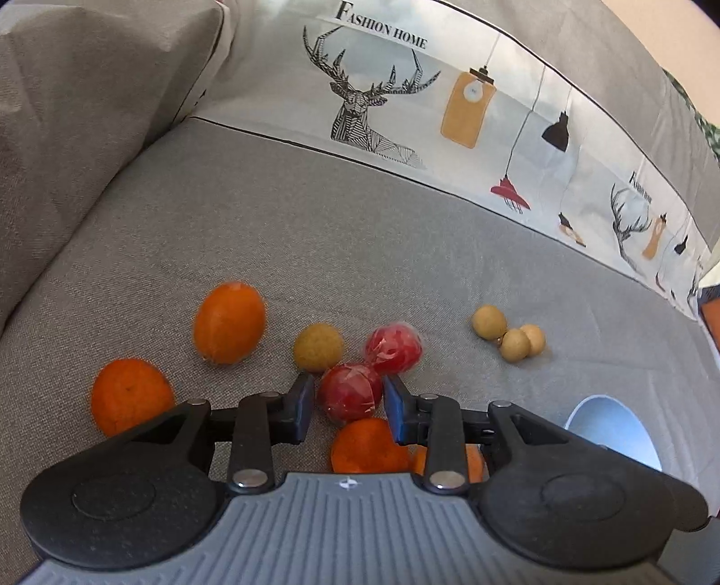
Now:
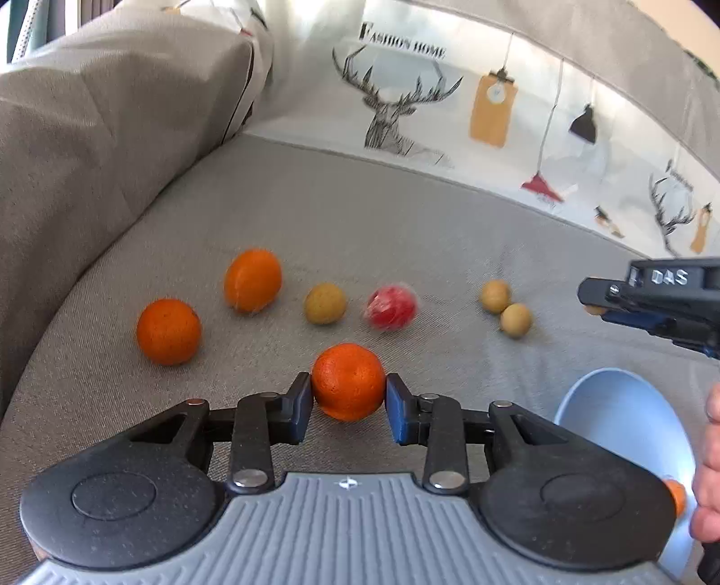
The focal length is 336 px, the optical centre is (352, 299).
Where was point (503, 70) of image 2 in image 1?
[484, 69]
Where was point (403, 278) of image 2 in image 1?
[393, 305]
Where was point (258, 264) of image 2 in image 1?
[238, 307]
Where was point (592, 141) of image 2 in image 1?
[563, 148]
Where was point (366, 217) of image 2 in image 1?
[343, 228]
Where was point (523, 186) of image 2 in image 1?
[492, 190]
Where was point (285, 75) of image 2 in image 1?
[246, 52]
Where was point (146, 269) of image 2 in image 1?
[88, 308]
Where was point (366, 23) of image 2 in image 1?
[345, 2]
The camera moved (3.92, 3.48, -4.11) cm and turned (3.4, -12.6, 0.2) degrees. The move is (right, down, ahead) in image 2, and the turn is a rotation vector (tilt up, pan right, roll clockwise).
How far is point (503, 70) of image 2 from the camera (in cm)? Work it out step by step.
Same point in image 1: (484, 69)
Lens distortion: too large to triangulate
Estimated depth ≈ 37.9 cm
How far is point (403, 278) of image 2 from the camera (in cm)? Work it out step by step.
Same point in image 1: (393, 305)
Lens distortion: small
Without the rotation = (393, 305) rotated by (-3.4, 12.6, -0.2) degrees = (472, 326)
Disparity in x = 472 − 403 = 69 px
Pixels from centre = 472 − 352 = 120 px
Depth = (focal length × move right − pixels from centre × move ahead) ÷ disparity = (336 × 3.92 − 120 × (-4.11)) ÷ 69 = (1317.12 − (-493.2)) ÷ 69 = 1810.32 ÷ 69 = 26.2 cm
